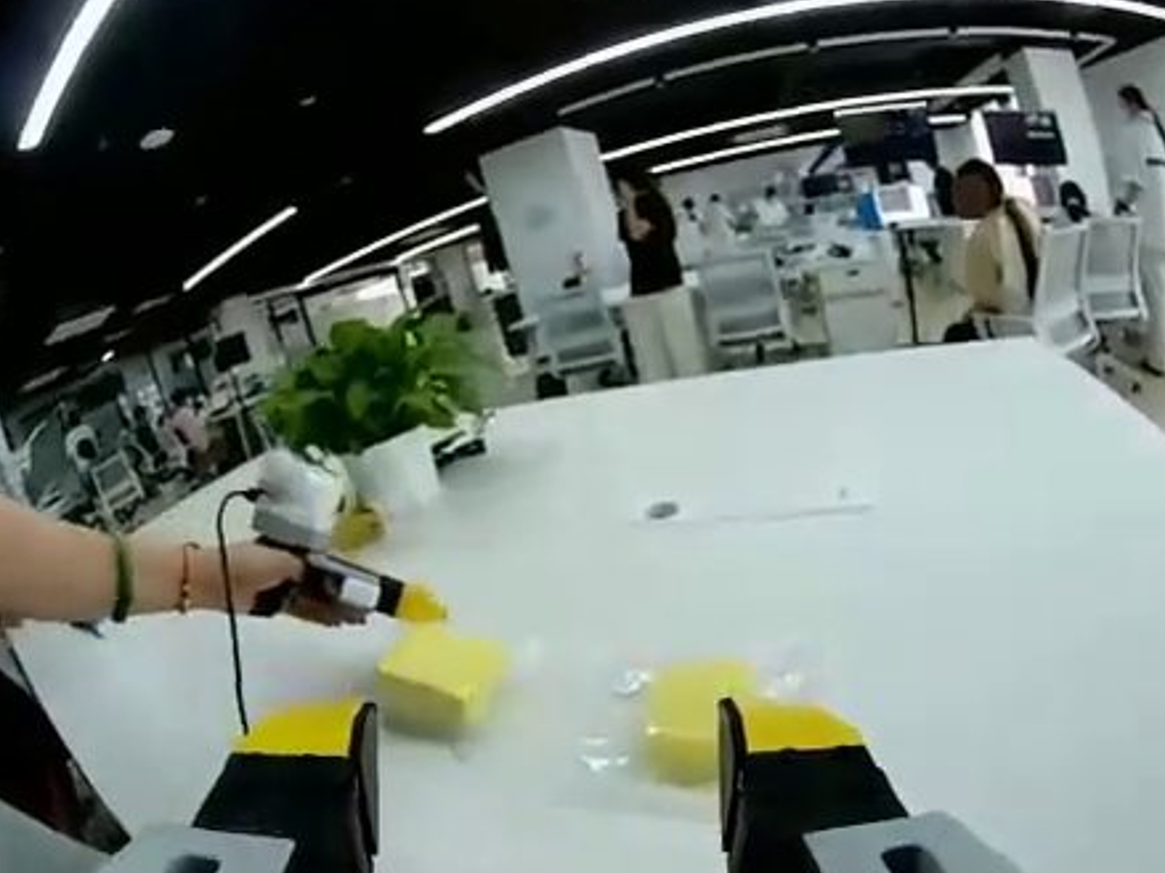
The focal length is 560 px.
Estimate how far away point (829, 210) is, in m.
4.961
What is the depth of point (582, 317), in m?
3.797
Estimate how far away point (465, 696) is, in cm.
38.7
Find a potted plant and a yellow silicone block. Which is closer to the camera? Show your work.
Potted plant: at (364, 402), depth ≈ 75.4 cm
Yellow silicone block: at (441, 675), depth ≈ 41.5 cm
Compare the depths: 41.5 < 75.4
Closer to the camera: yellow silicone block
